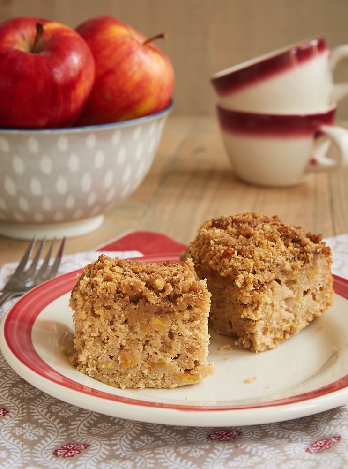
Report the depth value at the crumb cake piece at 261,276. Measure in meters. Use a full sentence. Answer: The crumb cake piece at 261,276 sits 0.500 m from the camera.
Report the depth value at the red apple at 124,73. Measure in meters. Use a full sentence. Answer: The red apple at 124,73 sits 0.651 m from the camera.
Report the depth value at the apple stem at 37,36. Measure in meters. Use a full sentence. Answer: The apple stem at 37,36 sits 0.613 m from the camera.
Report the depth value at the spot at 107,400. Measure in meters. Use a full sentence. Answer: The spot at 107,400 sits 0.433 m from the camera.
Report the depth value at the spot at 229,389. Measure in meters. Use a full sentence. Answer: The spot at 229,389 sits 0.470 m from the camera.
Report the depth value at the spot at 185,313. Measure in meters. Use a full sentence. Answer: The spot at 185,313 sits 0.467 m from the camera.
